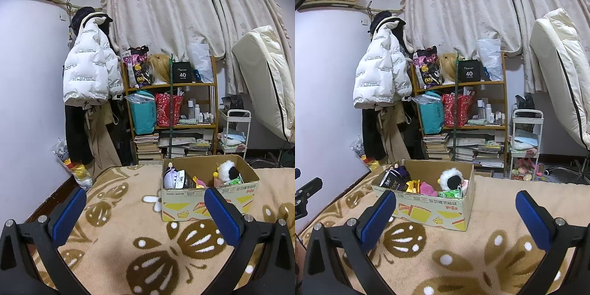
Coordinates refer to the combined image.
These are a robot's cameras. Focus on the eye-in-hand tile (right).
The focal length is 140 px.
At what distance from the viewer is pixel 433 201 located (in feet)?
0.891

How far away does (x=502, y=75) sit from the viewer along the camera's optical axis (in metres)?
0.807

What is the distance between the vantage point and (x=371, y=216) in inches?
2.80

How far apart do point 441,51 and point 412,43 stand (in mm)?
310

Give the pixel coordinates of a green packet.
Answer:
(452, 194)

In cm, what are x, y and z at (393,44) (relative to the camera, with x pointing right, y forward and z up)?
(-41.2, 85.6, 80.8)

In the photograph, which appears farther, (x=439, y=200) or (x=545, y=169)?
(x=545, y=169)

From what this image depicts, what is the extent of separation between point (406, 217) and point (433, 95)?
35.01 inches

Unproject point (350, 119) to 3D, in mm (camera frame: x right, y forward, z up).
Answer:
(-873, 1117, 266)

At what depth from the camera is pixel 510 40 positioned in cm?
77.1

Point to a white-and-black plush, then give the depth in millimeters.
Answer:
[453, 179], 342 millimeters

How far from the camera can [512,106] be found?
98.2 cm

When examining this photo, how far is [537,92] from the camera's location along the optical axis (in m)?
0.928

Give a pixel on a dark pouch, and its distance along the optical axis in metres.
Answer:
(393, 182), 0.332 metres

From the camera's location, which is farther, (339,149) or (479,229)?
(339,149)

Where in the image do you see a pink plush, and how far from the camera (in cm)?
(427, 189), 39.8 cm

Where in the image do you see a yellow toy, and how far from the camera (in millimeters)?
(413, 185), 372 millimeters

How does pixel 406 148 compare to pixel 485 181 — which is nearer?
pixel 485 181

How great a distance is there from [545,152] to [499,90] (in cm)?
74.7

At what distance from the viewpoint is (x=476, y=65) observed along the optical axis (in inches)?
33.63

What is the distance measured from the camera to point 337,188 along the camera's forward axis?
101.8 cm

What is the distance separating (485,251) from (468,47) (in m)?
1.193
